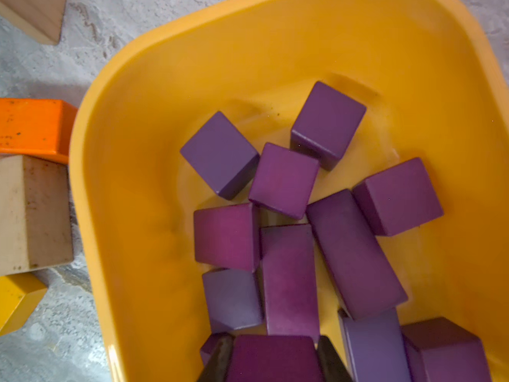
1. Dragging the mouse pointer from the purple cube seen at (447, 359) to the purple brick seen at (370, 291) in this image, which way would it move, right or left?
Left.
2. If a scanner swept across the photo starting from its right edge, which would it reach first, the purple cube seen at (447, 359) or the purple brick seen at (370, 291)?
The purple cube.
